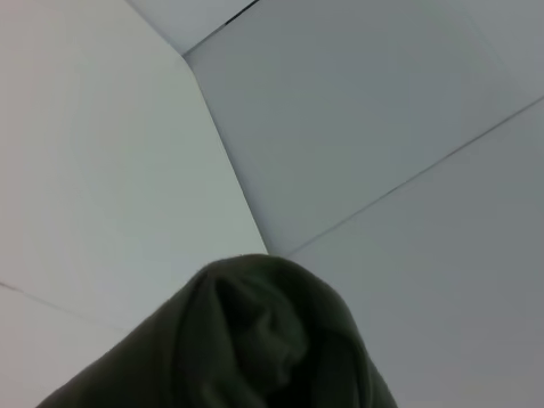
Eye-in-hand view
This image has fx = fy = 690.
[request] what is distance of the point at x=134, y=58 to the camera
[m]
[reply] 0.848 m.
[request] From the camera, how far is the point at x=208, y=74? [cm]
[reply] 105.3 cm.
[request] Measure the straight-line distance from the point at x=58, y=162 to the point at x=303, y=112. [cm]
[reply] 49.1 cm.
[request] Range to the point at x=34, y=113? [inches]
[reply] 21.0 in.
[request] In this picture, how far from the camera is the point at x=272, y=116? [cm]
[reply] 97.7 cm.
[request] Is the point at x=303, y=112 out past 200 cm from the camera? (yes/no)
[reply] No.
